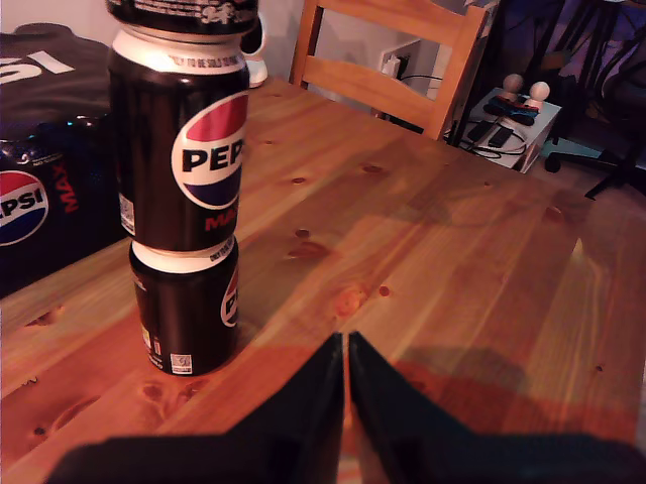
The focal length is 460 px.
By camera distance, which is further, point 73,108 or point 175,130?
point 73,108

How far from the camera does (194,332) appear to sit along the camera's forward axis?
0.292 meters

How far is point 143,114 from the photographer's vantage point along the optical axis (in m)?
0.200

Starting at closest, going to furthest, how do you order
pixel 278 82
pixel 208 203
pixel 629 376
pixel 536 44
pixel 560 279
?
1. pixel 208 203
2. pixel 629 376
3. pixel 560 279
4. pixel 278 82
5. pixel 536 44

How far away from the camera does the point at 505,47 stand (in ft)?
9.309

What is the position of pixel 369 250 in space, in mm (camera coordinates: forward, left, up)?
(470, -41, -3)

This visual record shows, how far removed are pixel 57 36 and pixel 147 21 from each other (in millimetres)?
404

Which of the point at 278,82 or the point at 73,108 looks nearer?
the point at 73,108

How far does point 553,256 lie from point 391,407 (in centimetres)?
47.9

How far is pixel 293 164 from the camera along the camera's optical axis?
1.923 feet

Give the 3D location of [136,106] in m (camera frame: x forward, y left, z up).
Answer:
(0.198, 0.083, 0.061)

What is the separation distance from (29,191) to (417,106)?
2.023 feet

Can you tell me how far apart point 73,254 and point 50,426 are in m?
0.157

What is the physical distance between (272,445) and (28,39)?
565mm

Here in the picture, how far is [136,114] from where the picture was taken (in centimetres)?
20.0

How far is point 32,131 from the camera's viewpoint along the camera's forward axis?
0.335 meters

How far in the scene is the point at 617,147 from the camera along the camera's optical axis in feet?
8.594

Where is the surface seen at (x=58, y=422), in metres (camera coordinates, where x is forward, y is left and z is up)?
(0.290, 0.172, -0.111)

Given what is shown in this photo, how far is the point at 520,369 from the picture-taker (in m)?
0.375

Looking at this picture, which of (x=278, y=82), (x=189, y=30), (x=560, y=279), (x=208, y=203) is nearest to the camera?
(x=189, y=30)

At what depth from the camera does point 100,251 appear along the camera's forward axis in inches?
16.33

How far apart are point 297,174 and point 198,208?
1.121 ft
